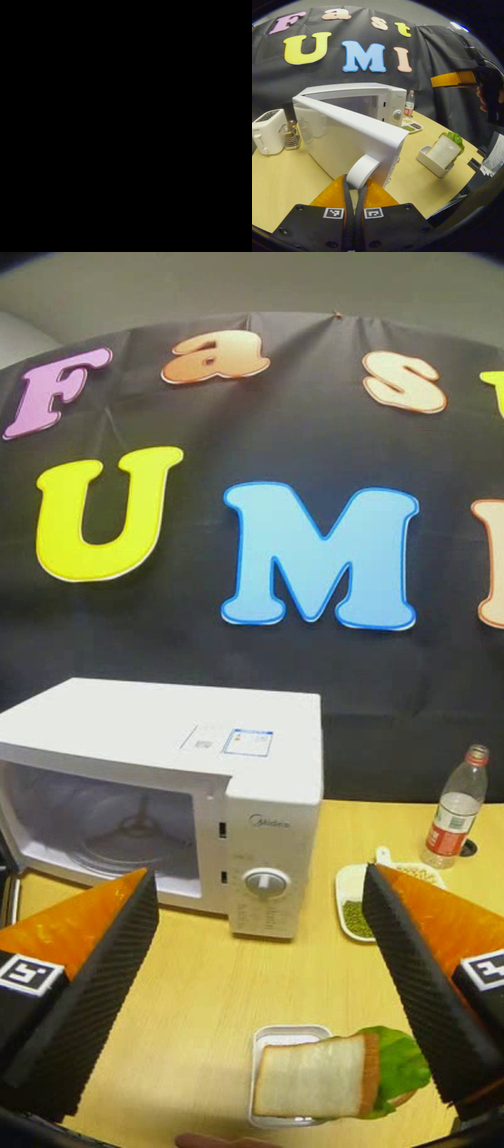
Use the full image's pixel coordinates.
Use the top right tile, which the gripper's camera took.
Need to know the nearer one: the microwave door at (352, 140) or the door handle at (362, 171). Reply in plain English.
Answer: The door handle is nearer the lens.
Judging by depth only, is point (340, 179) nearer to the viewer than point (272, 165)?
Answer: yes
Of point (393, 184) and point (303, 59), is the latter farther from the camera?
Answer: yes
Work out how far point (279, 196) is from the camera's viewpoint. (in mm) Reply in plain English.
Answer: 168 mm, roughly.
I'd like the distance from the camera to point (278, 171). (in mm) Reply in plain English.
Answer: It's about 256 mm away.
